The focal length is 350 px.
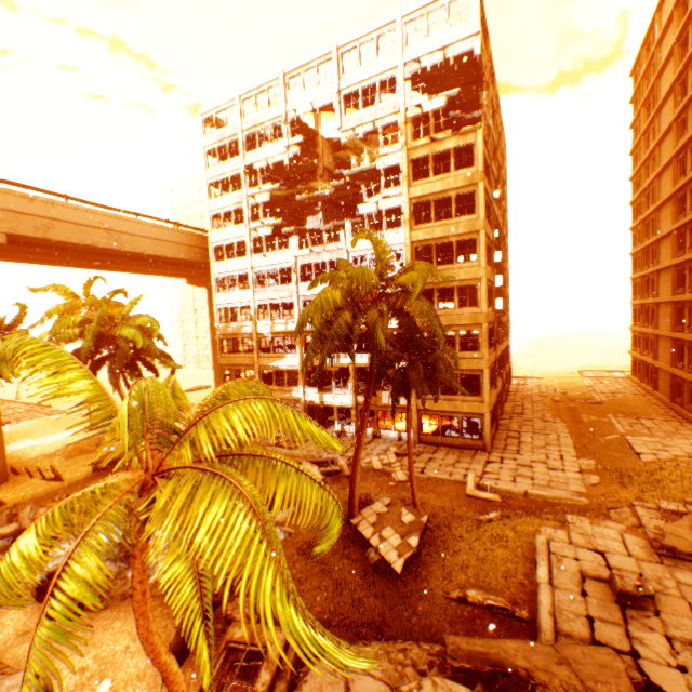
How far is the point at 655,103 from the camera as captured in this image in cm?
3309

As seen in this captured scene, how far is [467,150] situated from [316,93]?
41.6 ft

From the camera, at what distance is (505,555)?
12312 millimetres

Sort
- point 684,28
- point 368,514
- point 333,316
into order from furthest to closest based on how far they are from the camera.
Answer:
point 684,28 > point 368,514 > point 333,316

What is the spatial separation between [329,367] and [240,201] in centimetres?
1733

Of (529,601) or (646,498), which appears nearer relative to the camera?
(529,601)

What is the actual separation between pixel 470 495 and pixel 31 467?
33.3 meters

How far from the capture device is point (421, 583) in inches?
477

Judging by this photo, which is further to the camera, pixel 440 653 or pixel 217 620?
pixel 217 620

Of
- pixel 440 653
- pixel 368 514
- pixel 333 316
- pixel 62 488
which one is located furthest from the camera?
pixel 62 488

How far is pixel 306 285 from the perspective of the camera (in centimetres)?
2919

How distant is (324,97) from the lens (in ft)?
87.9

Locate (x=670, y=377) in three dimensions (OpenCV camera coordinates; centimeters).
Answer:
(2864, 281, 3050)

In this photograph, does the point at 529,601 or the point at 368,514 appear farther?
the point at 368,514

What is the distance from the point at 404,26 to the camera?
23.6 meters

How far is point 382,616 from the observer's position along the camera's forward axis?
1105 cm

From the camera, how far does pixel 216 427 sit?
4832mm

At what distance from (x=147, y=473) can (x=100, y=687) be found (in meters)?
7.79

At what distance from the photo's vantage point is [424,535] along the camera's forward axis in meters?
14.4

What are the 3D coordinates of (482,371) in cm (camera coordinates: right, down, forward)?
(914, 170, 2312)

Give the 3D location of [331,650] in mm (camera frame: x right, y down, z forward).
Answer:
(-140, 2924, 3324)

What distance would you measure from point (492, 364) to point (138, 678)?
25.1 m

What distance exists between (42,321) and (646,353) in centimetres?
6077
